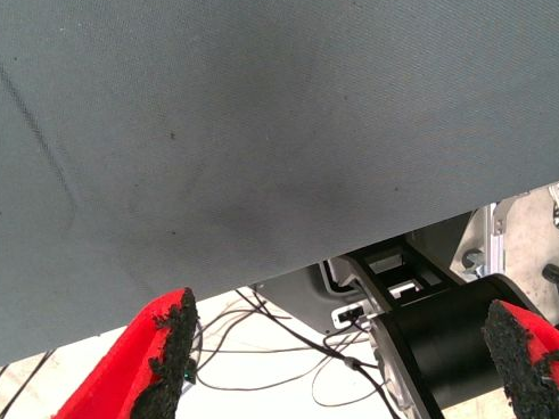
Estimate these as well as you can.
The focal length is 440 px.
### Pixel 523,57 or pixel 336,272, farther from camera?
pixel 336,272

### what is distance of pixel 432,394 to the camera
approximately 42 centimetres

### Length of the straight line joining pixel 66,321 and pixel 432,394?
approximately 35 centimetres

